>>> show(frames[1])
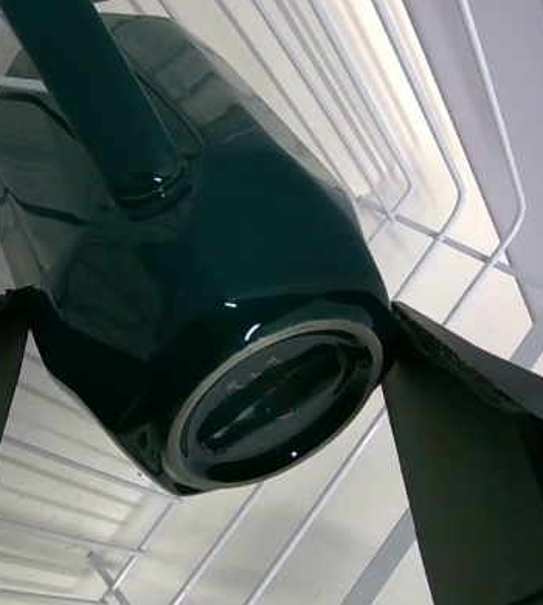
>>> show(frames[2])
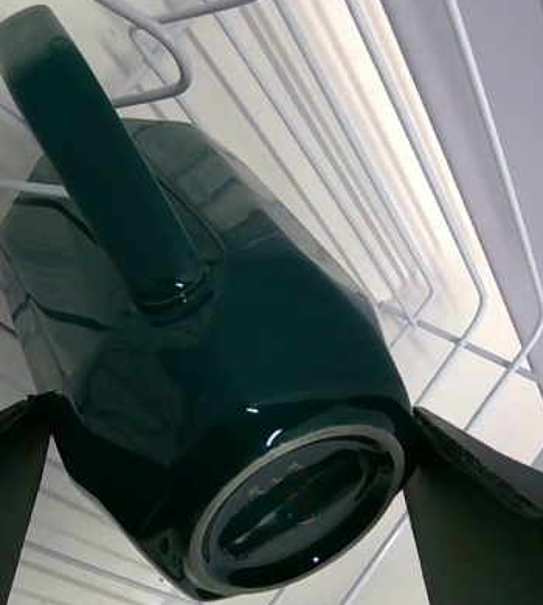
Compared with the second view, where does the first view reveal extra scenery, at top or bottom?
bottom
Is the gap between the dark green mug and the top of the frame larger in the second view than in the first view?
yes
